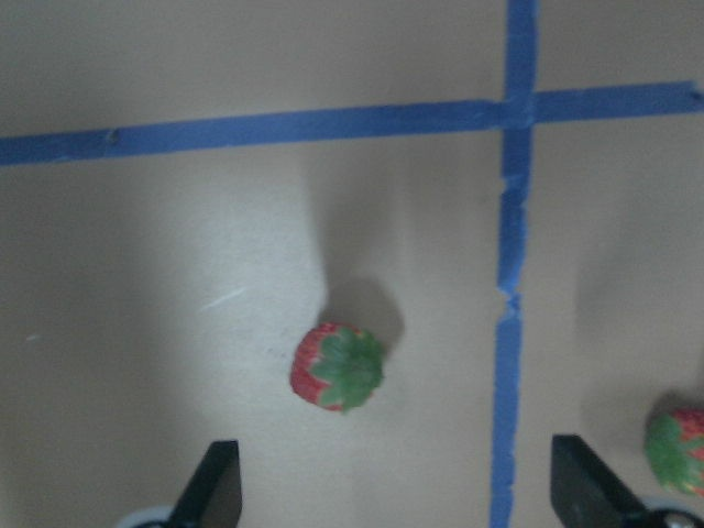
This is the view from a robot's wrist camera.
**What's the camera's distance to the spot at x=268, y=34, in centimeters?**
About 16.3 centimeters.

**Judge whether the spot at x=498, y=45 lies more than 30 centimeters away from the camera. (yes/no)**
No.

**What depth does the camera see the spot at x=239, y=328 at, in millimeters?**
About 197 millimeters.

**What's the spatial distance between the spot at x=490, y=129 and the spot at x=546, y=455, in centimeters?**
About 13.1 centimeters.

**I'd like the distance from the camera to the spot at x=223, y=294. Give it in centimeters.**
About 19.3 centimeters.

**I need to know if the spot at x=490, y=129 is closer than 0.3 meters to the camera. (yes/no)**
Yes.

